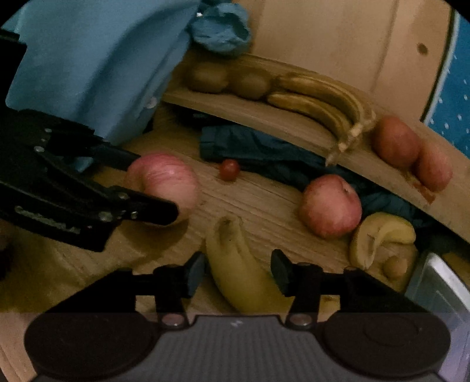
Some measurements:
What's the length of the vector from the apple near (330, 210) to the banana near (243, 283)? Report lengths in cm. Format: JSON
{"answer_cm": 11.2}
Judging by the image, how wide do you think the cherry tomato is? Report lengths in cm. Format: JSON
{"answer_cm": 2.4}
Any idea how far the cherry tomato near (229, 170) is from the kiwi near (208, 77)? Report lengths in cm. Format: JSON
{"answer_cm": 15.0}
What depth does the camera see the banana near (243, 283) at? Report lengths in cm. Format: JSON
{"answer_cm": 12.4}
